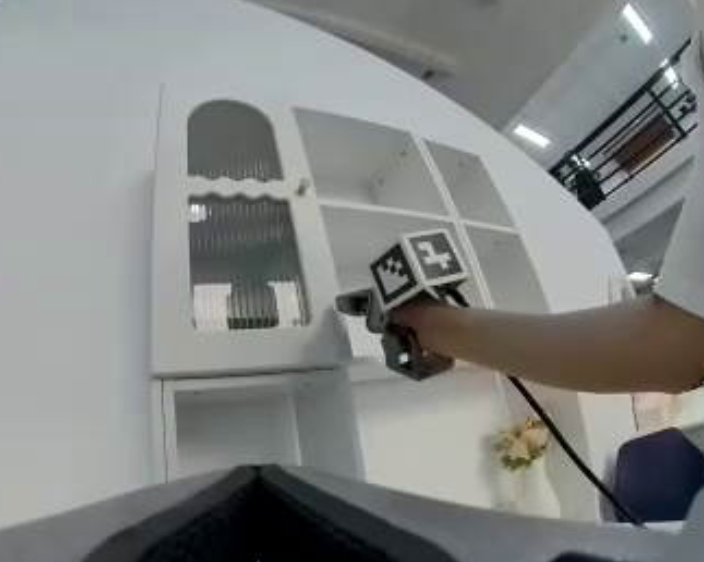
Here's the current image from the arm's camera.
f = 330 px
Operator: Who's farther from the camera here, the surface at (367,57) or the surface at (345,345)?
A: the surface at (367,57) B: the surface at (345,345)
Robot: A: the surface at (367,57)
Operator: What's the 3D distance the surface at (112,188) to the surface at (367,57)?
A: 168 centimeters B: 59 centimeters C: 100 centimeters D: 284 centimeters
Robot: A: 168 centimeters
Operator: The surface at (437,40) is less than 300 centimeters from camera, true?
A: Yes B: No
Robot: B: No
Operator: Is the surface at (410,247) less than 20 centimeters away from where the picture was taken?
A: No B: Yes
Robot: A: No
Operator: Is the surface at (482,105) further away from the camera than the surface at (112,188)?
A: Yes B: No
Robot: A: Yes
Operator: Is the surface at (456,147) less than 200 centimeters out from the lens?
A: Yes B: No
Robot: A: Yes
